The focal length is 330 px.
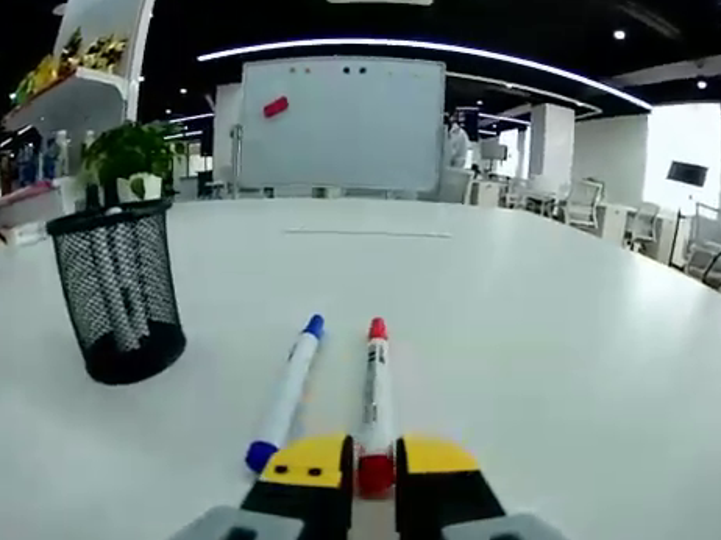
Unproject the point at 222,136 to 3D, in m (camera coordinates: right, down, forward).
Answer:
(-2.246, -2.153, 4.674)

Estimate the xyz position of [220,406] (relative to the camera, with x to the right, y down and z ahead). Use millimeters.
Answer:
(-72, 69, 147)

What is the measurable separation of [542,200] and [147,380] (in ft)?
14.641

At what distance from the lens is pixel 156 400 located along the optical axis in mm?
144

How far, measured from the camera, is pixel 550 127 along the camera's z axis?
517.4 cm

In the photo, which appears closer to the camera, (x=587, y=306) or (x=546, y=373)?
(x=546, y=373)

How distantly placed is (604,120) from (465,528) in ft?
22.516

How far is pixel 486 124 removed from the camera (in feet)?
20.166

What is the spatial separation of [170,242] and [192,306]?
0.295 meters

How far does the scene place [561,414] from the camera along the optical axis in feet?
0.448

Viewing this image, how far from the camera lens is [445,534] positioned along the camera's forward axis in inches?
1.86

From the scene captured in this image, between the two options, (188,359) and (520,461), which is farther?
(188,359)

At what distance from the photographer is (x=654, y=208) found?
119.08 inches

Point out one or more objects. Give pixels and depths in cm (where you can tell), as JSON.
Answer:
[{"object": "whiteboard", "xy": [339, 122], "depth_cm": 128.6}, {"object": "red marker", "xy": [373, 384], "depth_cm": 15.1}, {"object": "table", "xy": [564, 372], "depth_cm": 17.2}, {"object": "mesh holder", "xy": [116, 289]}, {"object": "blue marker", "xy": [284, 390], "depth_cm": 14.5}]

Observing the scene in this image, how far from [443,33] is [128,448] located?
4.564 m

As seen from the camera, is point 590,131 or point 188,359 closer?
point 188,359

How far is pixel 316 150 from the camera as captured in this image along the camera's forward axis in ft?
4.361

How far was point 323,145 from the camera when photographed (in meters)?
1.321
